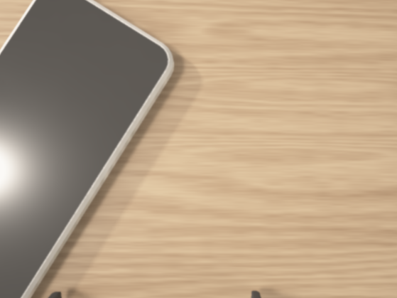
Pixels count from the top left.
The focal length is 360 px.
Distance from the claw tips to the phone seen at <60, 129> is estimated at 8.5 centimeters.
